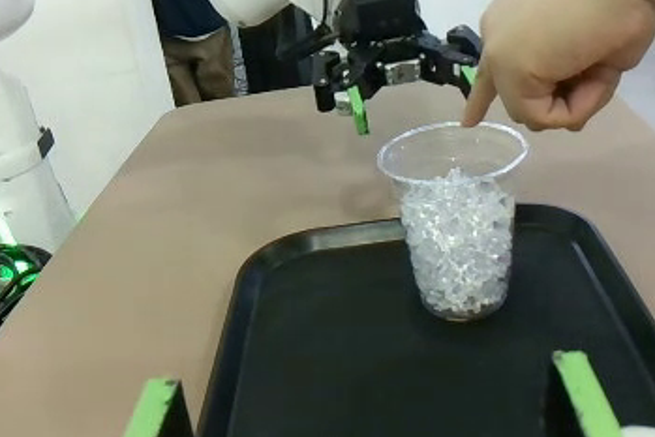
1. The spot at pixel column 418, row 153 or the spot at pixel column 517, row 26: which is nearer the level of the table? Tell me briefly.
It's the spot at pixel column 418, row 153.
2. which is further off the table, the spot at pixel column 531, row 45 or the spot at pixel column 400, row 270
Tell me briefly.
It's the spot at pixel column 531, row 45.
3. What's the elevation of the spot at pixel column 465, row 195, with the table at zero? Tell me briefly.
It's 9.4 cm up.
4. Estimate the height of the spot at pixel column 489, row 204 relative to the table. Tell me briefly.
Its height is 8.5 cm.
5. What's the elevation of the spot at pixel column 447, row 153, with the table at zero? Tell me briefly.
Its height is 9.6 cm.
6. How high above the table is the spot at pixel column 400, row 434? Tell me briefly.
It's 0.0 cm up.
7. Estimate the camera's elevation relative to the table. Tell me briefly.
It's 27.3 cm up.
